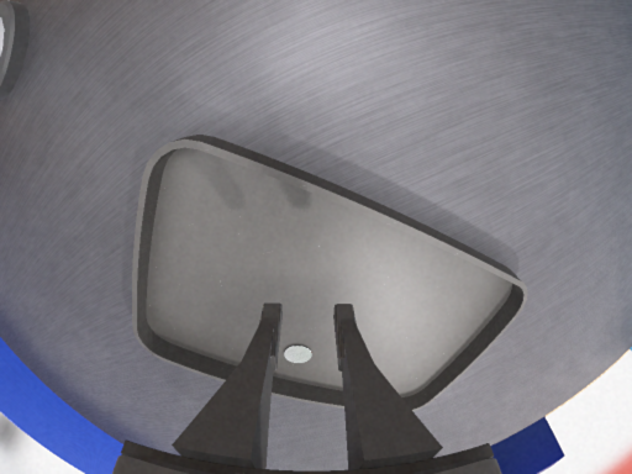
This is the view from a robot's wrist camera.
How far into the scene is the tray @ (306, 264), counting from the camera? I need it in inches. Reply in plain English. 7.1 inches from the camera.
Which is nearer to the camera, would you say: the coin @ (298, 353) or the spot at pixel (133, 301)? Reply in plain English. The spot at pixel (133, 301), by the look of it.
How far off is the coin @ (298, 353) from the tray @ (306, 264)? I need it in inches. Reply in plain English. 3.4 inches
need distance the spot at pixel (546, 151) to the spot at pixel (187, 189)
I need it in inches. Reply in plain English. approx 9.8 inches
